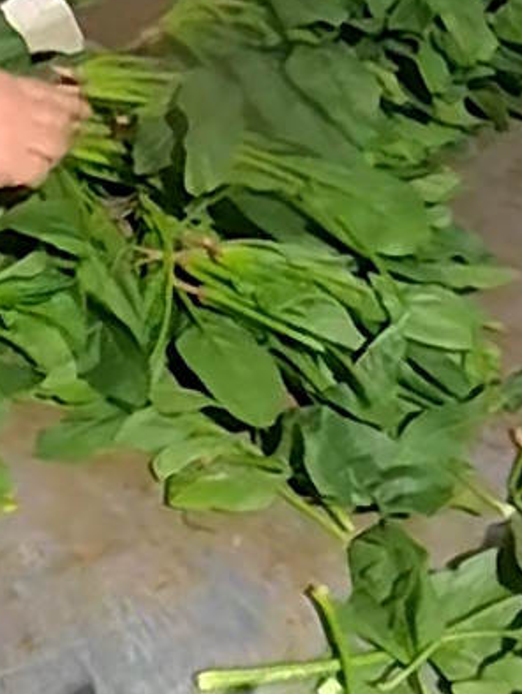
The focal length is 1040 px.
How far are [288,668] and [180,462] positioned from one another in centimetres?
12.9

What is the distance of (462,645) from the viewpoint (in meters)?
0.515

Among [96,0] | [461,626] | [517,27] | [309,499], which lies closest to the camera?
[461,626]

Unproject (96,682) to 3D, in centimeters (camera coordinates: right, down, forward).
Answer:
(-7.8, 15.8, 49.2)

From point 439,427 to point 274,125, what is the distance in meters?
0.214

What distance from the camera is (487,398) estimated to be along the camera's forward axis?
0.633 meters

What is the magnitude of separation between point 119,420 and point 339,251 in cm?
17.0

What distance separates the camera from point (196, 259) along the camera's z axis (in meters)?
0.639

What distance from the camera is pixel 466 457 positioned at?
0.607 metres

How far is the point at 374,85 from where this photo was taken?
0.681 meters

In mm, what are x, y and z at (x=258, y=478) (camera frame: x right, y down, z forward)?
(-2, 71, 571)

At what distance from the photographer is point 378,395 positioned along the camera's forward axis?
1.982ft

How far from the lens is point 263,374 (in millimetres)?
602

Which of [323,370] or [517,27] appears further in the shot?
[517,27]

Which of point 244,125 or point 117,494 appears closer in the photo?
point 117,494

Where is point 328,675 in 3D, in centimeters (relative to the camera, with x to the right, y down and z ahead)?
(3.2, 15.6, 50.5)

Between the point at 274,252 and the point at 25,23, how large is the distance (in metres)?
0.283

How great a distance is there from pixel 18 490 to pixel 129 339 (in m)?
0.114

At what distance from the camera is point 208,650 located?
51.3 cm

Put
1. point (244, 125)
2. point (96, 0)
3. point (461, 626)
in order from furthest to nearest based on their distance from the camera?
point (96, 0) > point (244, 125) > point (461, 626)

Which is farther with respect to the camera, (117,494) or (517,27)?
(517,27)

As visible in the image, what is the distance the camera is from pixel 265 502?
1.841ft

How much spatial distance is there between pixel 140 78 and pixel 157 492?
0.299 meters
